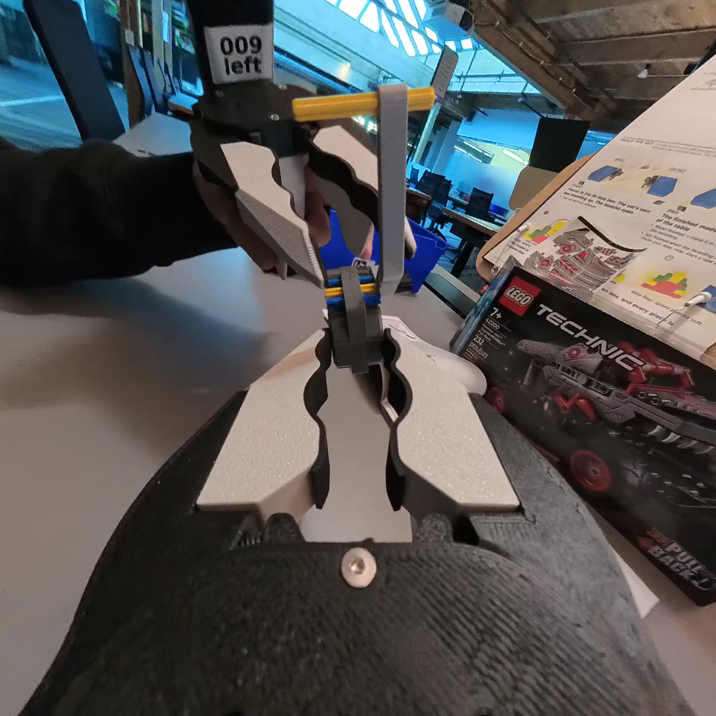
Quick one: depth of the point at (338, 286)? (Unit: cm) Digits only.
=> 13.4
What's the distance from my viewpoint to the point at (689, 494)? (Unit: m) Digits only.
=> 0.214
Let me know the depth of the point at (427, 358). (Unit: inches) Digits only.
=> 4.3
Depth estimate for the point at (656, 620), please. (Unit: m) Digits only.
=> 0.196
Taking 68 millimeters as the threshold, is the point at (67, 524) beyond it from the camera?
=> Yes.
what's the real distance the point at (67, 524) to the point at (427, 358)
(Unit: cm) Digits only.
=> 18.0
